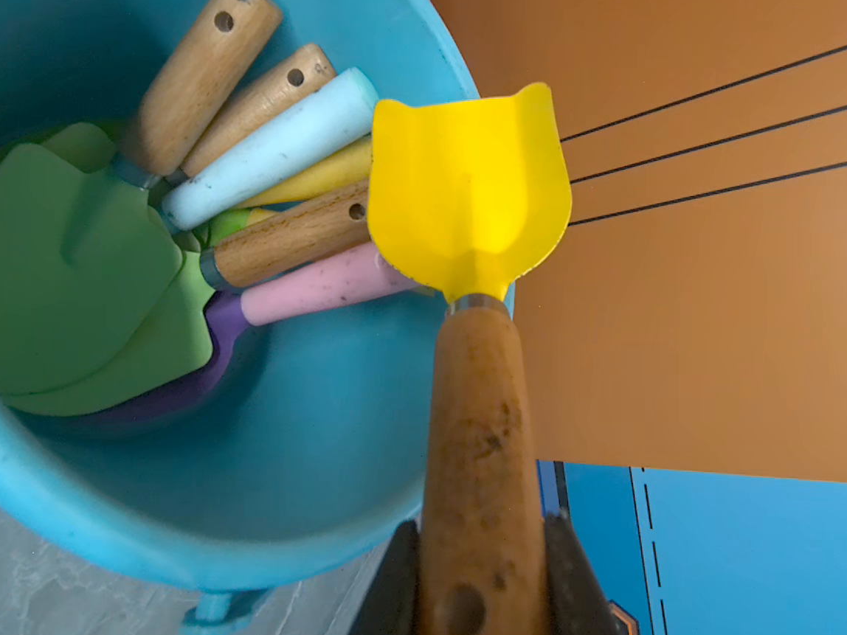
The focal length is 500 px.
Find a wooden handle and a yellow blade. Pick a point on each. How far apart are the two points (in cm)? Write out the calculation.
Wooden handle: at (230, 32), depth ~ 18.4 cm
Yellow blade: at (471, 192), depth ~ 14.0 cm
Gap in the image plane ~ 10.9 cm
Depth gap = 18.4 - 14.0 = 4.4 cm
Total distance = sqrt(gap in the image plane**2 + depth gap**2) = sqrt(10.9**2 + 4.4**2) = 11.8 cm
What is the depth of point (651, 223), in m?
0.41
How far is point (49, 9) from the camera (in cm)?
15.5
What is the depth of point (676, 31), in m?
0.40
